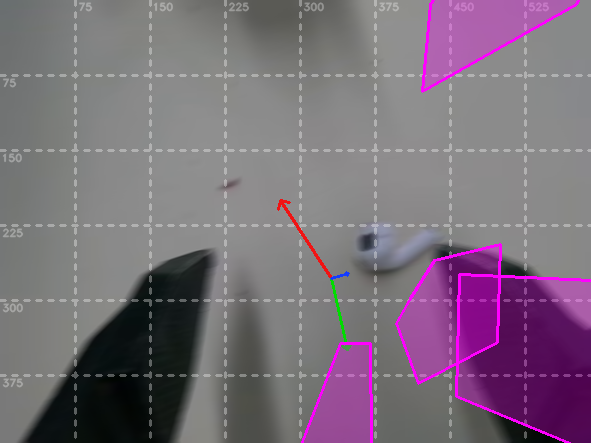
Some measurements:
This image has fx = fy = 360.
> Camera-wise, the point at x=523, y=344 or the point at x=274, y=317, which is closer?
The point at x=523, y=344
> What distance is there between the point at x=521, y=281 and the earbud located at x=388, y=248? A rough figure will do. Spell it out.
Two inches
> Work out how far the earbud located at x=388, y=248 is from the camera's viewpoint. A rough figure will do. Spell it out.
Five inches
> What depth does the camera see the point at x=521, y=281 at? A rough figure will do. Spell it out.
Three inches
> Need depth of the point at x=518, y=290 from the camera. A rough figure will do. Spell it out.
Three inches
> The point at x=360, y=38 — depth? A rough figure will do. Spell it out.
Six inches
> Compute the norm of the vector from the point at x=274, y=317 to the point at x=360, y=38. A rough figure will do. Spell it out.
Five inches
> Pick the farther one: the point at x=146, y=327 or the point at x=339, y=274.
The point at x=339, y=274
